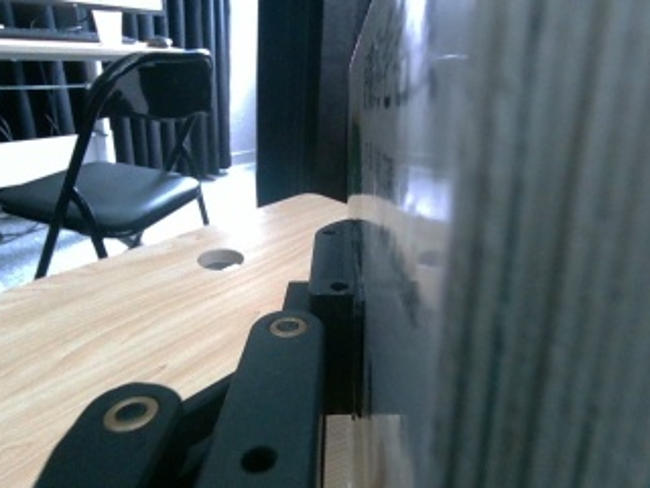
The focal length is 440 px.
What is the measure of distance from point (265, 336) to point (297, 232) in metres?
0.498

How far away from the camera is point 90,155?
5.662 ft

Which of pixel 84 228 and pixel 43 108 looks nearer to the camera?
pixel 84 228

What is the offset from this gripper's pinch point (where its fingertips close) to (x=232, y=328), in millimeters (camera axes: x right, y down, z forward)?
(-94, 66, 269)

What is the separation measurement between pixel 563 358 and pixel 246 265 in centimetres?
45.3

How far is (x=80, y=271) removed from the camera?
44.9 cm

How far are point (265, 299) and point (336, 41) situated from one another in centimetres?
118.8

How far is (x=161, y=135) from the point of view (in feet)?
7.212

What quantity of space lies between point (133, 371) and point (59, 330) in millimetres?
87

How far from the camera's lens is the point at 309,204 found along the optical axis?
66.9cm

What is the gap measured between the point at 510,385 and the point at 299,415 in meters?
0.027

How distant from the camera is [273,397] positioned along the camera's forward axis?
6.2cm

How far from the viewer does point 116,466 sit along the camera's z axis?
0.176 feet

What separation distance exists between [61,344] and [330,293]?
0.336 metres

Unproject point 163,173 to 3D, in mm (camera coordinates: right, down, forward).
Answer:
(-459, -200, 1268)

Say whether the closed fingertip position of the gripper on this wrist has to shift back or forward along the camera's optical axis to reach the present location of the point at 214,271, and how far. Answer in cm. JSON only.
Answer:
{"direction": "forward", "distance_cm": 35.5}

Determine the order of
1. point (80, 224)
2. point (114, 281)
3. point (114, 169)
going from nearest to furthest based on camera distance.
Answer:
point (114, 281), point (80, 224), point (114, 169)

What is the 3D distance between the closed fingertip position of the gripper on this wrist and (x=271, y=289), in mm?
339

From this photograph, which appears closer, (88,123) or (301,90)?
(88,123)

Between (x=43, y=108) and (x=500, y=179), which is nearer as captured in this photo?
(x=500, y=179)

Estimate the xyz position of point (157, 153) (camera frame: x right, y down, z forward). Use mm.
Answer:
(-831, -449, 2210)

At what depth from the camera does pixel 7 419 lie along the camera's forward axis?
28.1 centimetres

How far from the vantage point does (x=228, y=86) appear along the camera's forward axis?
2513 millimetres

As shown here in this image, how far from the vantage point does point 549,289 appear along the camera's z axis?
0.142 feet

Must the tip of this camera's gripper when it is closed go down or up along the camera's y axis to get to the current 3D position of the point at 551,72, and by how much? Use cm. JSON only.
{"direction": "up", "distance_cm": 2.2}

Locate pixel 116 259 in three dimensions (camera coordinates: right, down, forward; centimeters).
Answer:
(-22.2, 1.6, 47.7)

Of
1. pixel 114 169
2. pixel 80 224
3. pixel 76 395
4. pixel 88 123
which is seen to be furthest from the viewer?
pixel 114 169
